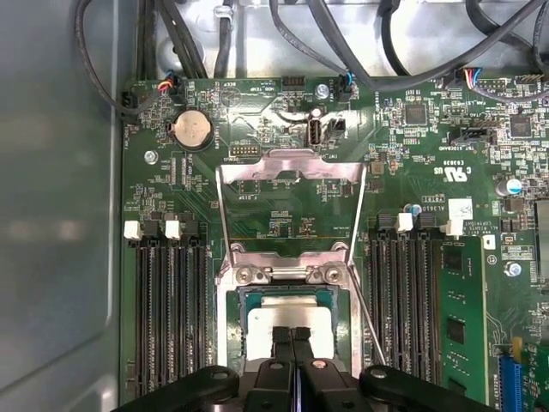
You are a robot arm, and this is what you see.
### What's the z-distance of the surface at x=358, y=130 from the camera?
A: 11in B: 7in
B

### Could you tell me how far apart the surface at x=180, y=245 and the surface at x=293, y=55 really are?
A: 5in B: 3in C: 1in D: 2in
A

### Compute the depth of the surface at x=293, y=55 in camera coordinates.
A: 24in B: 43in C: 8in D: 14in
C

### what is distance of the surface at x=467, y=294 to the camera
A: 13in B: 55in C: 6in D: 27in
C

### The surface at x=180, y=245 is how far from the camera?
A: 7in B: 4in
A

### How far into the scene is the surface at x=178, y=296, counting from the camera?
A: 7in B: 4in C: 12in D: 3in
A

